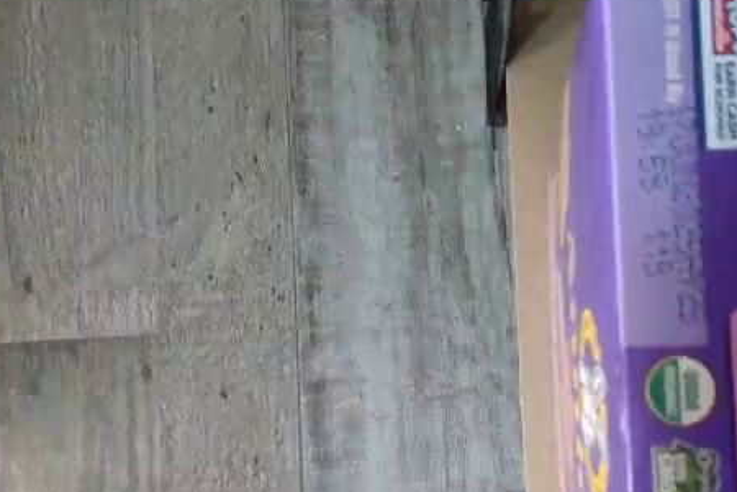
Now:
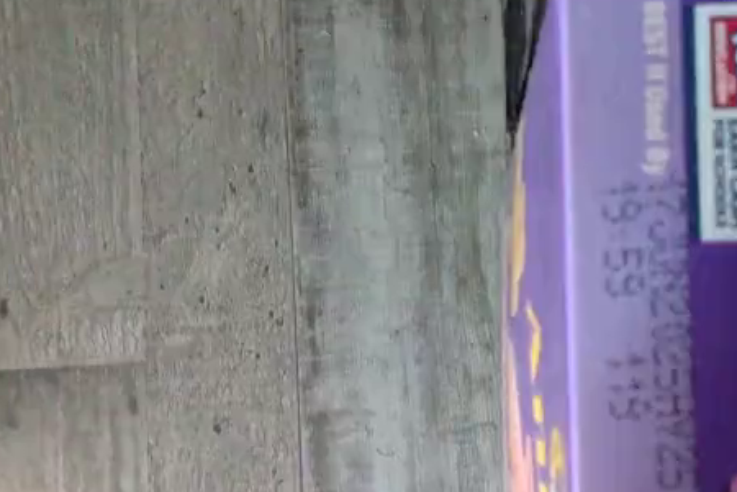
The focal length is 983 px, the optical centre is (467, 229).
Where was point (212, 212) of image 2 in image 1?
[220, 198]
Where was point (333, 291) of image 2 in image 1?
[330, 269]
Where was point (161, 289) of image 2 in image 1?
[173, 267]
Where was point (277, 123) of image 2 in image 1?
[280, 118]
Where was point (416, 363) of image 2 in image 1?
[406, 334]
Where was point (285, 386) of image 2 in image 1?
[286, 355]
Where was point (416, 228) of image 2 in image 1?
[406, 213]
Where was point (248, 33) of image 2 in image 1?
[253, 37]
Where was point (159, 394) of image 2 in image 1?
[171, 362]
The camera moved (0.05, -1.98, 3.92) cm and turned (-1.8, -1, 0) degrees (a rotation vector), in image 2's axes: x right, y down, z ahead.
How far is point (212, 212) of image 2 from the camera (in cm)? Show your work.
Same point in image 1: (220, 198)
Lens distortion: small
Without the rotation = (220, 198) rotated by (1.8, 1, 0) degrees = (238, 167)
Shift in y = 167 − 212 = -45 px
Pixels from centre = 167 − 229 = -62 px
Depth = (focal length × move down − pixels from centre × move ahead) ÷ shift = (983 × (-1.98) − (-62) × 3.92) ÷ (-45) = (-1946.34 − (-243.04)) ÷ (-45) = -1703.3 ÷ (-45) = 37.9 cm
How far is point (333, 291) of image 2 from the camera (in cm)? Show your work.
Same point in image 1: (330, 269)
Lens distortion: small
Without the rotation = (330, 269) rotated by (1.8, 1, 0) degrees = (348, 238)
Shift in y = 238 − 291 = -53 px
Pixels from centre = 238 − 229 = 9 px
Depth = (focal length × move down − pixels from centre × move ahead) ÷ shift = (983 × (-1.98) − 9 × 3.92) ÷ (-53) = (-1946.34 − 35.28) ÷ (-53) = -1981.62 ÷ (-53) = 37.4 cm
